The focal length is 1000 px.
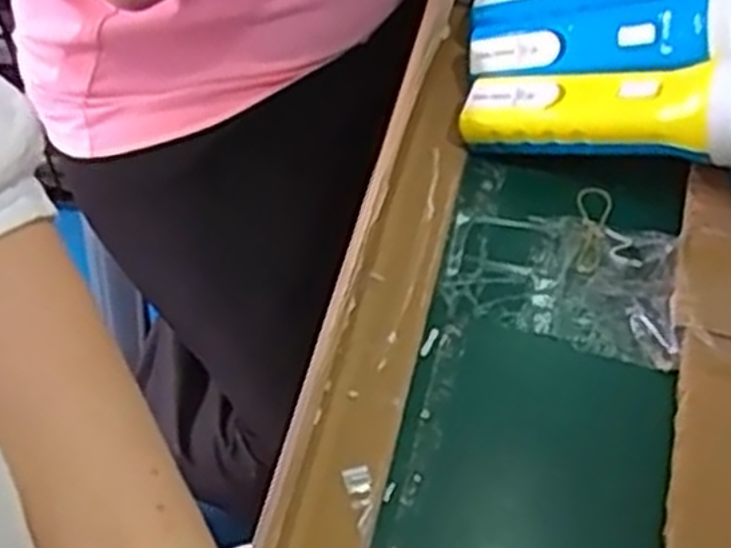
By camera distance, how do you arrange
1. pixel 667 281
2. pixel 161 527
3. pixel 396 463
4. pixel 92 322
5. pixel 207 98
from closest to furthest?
pixel 161 527 → pixel 92 322 → pixel 396 463 → pixel 667 281 → pixel 207 98

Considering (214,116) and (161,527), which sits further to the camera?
(214,116)

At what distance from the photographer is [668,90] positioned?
53.8cm

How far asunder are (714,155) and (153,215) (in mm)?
508

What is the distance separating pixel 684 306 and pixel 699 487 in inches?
3.95

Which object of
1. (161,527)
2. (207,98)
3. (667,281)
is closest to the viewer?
(161,527)

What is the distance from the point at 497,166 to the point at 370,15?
292 mm

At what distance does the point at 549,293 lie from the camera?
0.549 metres

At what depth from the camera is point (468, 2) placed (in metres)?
0.658

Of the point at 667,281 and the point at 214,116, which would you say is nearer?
the point at 667,281

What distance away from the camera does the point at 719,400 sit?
48.6 centimetres

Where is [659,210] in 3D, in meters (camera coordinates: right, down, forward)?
(0.167, -0.036, 0.570)

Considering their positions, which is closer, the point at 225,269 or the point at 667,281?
the point at 667,281

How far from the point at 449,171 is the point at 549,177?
60 mm

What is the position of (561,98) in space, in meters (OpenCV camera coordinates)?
(0.111, -0.098, 0.570)

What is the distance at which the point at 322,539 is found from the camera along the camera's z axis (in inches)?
17.75

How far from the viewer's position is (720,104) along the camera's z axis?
20.49 inches

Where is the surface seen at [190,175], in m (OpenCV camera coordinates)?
(-0.152, -0.085, 0.880)

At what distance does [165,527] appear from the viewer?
1.115 feet

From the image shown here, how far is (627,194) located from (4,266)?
0.352 meters

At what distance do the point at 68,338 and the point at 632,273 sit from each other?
0.307 m

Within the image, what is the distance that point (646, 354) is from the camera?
512mm

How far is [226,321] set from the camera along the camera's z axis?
875mm
